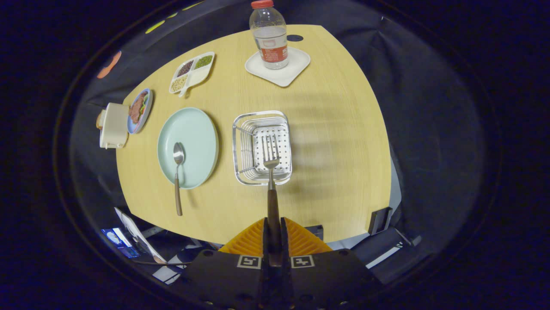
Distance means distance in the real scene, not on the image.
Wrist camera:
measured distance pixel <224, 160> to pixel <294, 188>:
6 in.
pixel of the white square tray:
<281, 71>
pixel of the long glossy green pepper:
Not in the image.
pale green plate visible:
Yes.
